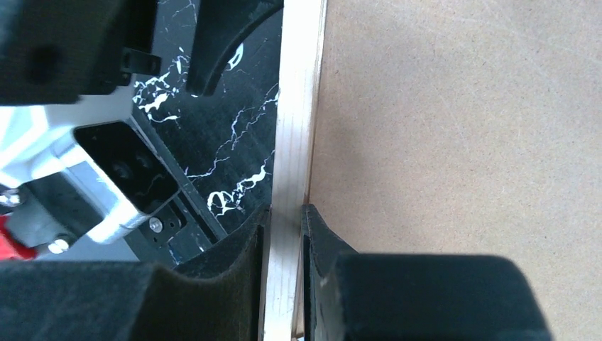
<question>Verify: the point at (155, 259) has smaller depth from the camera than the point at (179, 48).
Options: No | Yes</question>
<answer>No</answer>
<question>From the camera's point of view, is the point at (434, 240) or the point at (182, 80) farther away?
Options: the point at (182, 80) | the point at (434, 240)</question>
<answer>the point at (182, 80)</answer>
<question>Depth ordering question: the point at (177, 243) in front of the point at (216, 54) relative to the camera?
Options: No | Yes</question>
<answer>No</answer>
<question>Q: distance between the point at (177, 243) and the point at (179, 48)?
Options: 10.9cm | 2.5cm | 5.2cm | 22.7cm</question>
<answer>22.7cm</answer>
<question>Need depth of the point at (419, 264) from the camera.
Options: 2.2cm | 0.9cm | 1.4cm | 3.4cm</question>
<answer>3.4cm</answer>
